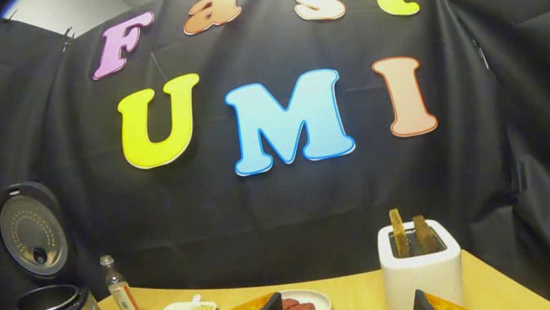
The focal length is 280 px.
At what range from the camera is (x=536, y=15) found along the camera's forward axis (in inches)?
15.14

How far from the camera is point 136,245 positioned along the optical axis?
777 millimetres

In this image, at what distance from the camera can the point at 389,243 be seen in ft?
1.31

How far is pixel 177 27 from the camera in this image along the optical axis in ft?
2.86

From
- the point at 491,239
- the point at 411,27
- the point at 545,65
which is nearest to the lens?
the point at 545,65

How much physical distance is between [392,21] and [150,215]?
3.613 feet

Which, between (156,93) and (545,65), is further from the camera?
(156,93)

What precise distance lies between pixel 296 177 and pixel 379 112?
0.33m

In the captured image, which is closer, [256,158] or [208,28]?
[256,158]

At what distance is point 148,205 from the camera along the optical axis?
30.93 inches

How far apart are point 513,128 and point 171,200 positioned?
3.615 ft

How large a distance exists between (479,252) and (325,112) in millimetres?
705

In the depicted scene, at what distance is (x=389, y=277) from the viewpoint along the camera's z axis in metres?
0.31

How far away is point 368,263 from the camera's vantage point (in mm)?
677

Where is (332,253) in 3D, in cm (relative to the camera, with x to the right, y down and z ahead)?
(15.3, 31.3, 69.7)

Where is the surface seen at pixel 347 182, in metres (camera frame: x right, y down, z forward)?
(0.201, 0.086, 0.722)

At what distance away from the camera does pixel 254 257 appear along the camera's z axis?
72.6cm

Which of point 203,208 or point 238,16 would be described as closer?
point 203,208

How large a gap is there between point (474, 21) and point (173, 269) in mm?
1427

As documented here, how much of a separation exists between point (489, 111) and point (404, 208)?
18.18 inches

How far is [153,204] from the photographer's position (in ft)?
2.57

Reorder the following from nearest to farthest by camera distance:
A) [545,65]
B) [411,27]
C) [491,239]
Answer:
[545,65] < [491,239] < [411,27]

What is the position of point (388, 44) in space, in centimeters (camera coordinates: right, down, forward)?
(35.5, -44.1, 78.7)
